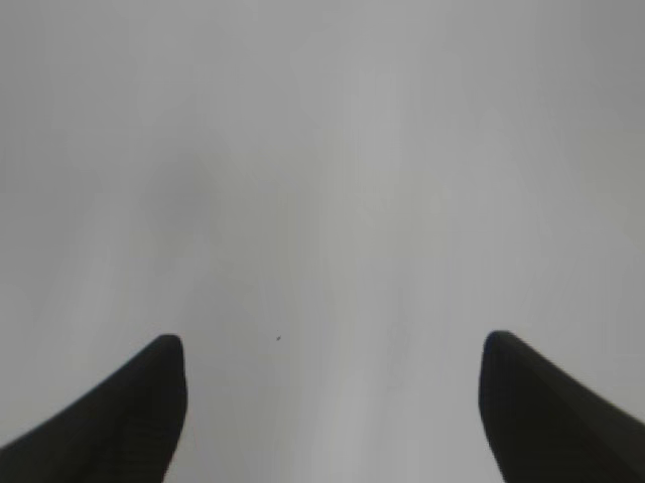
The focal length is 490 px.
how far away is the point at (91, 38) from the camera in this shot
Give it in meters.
around 0.276 m
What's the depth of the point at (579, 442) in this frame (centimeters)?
around 7.8 cm
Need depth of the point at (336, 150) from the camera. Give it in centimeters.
around 26.5 cm
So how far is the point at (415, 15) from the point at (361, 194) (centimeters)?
around 10.6 cm
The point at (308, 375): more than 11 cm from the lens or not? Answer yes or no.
yes
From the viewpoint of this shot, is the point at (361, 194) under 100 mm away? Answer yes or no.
no
